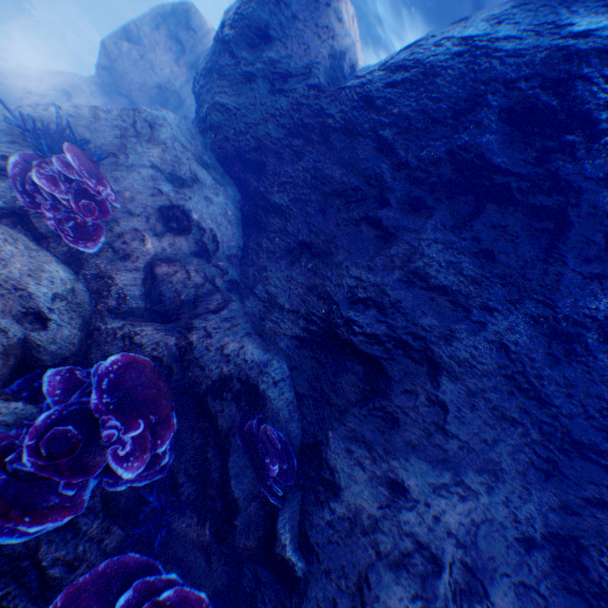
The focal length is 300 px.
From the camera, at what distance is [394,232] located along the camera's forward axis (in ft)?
14.0

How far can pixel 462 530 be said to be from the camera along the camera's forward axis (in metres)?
3.21

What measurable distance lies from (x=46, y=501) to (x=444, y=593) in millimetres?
3669

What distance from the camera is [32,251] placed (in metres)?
2.99

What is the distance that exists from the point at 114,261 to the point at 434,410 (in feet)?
14.9

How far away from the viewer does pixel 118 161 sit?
4801 mm

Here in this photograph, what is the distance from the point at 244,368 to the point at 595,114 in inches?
192

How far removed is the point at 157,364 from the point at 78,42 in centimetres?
2599

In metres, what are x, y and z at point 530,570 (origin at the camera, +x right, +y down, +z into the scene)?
(2.32, 2.73, 3.12)

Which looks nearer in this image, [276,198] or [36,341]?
[36,341]

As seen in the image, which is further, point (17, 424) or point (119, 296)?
point (119, 296)

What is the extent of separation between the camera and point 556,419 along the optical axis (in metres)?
3.49

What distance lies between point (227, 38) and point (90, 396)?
21.1 ft

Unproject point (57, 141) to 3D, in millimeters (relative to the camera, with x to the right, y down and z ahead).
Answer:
(-3310, -2188, 4082)

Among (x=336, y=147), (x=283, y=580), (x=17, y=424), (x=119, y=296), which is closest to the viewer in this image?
(x=17, y=424)

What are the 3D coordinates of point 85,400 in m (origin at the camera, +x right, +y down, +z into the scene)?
(-2.00, 0.88, 2.78)

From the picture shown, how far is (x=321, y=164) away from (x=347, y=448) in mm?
4139

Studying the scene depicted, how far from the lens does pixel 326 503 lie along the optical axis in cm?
344

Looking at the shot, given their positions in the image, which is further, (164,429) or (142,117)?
(142,117)

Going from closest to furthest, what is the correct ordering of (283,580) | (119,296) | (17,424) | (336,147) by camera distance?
(17,424), (283,580), (119,296), (336,147)

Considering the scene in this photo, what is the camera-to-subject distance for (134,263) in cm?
419

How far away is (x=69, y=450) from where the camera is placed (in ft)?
8.18

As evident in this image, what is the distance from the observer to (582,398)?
3.44 meters
